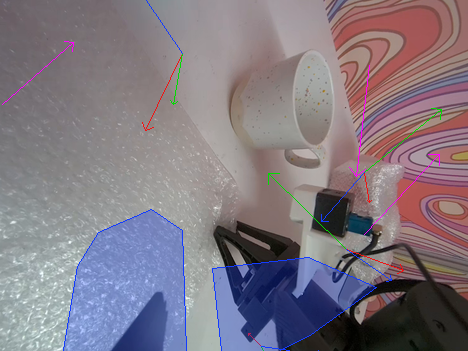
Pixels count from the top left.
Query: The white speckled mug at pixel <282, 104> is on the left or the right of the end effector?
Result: right
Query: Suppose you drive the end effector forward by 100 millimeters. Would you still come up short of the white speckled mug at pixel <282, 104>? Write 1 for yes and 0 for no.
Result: 1
